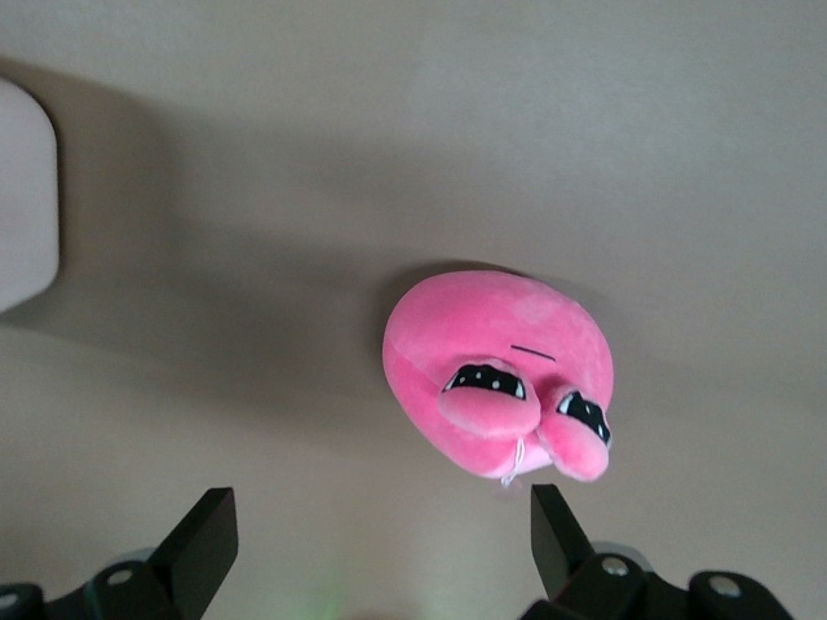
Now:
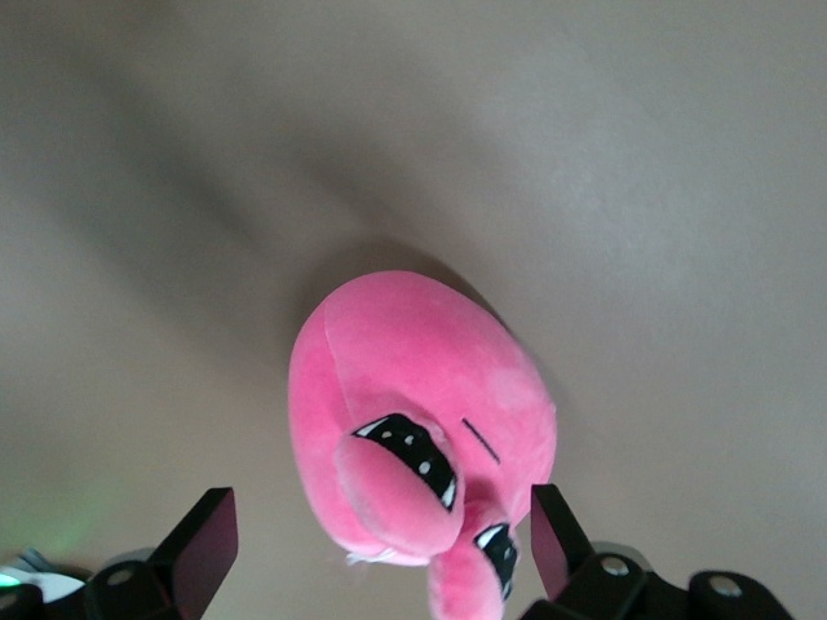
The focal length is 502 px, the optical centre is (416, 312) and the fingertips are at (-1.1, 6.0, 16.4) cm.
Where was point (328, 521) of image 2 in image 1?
[473, 465]
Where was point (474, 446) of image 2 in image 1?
[529, 358]
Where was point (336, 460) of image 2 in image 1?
[442, 412]
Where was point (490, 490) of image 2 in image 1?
[557, 379]
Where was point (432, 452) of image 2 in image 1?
[497, 374]
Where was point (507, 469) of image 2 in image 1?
[563, 361]
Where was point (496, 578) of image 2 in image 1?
[586, 425]
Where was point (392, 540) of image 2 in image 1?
[496, 432]
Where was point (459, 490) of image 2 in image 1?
[526, 386]
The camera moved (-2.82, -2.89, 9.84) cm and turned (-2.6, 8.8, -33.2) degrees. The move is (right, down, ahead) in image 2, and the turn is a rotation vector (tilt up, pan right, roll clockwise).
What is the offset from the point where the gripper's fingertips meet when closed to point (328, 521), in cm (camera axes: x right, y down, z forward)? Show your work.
In image 1: (473, 465)
Lens distortion: small
With the camera's turn undone = (473, 465) rotated by (2.6, -8.8, 33.2) degrees = (314, 427)
Shift in y = 427 - 521 = -94 px
Pixels from centre = 427 - 312 = 115 px
Depth = (focal length * move down - pixels from centre * move ahead) / shift = (502 * (-2.89) - 115 * 9.84) / (-94) = (-1450.78 - 1131.6) / (-94) = -2582.38 / (-94) = 27.5 cm
Right of the camera = (x - centre x) * depth / focal length = (328 - 416) * 27.5 / 502 = -4.8 cm
Down from the camera = (y - centre y) * depth / focal length = (521 - 312) * 27.5 / 502 = 11.4 cm
Offset = (right, down, depth) - fingertips = (-4.8, 11.4, 27.5) - (-1.1, 6.0, 16.4) = (-3.7, 5.4, 11.1) cm
Is that point where the fingertips would close? no
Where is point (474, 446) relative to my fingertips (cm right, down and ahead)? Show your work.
In image 1: (529, 358)
Lens distortion: small
With the camera's turn undone = (529, 358) rotated by (2.6, -8.8, 33.2) degrees = (418, 367)
Shift in y = 367 - 446 = -79 px
Pixels from centre = 367 - 312 = 55 px
Depth = (focal length * move down - pixels from centre * move ahead) / shift = (502 * (-2.89) - 55 * 9.84) / (-79) = (-1450.78 - 541.2) / (-79) = -1991.98 / (-79) = 25.2 cm
Right of the camera = (x - centre x) * depth / focal length = (474 - 416) * 25.2 / 502 = 2.9 cm
Down from the camera = (y - centre y) * depth / focal length = (446 - 312) * 25.2 / 502 = 6.7 cm
Offset = (right, down, depth) - fingertips = (2.9, 6.7, 25.2) - (-1.1, 6.0, 16.4) = (4.0, 0.7, 8.8) cm
Is that point where the fingertips would close? no
